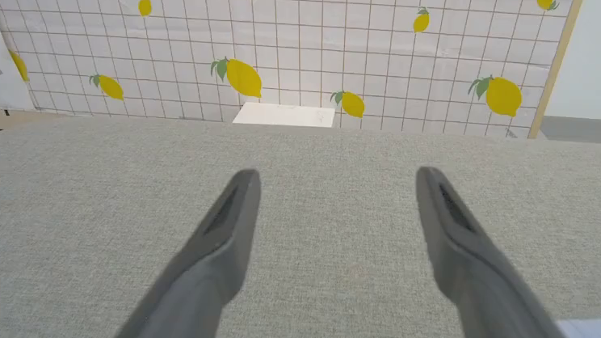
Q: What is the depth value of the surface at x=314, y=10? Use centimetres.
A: 76.5 cm.
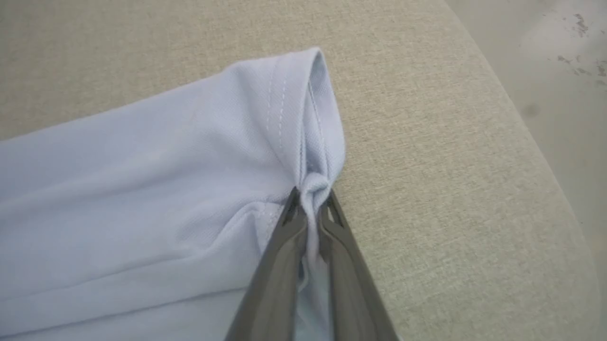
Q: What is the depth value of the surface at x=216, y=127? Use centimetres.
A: 11.9 cm.
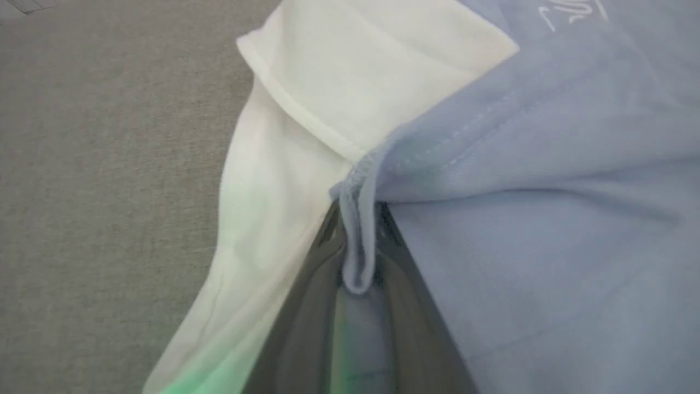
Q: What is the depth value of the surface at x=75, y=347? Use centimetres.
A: 9.2 cm.
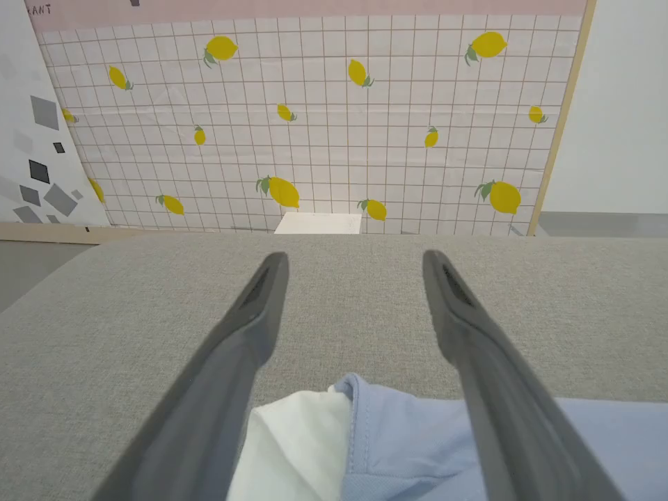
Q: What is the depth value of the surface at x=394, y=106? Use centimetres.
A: 74.5 cm.
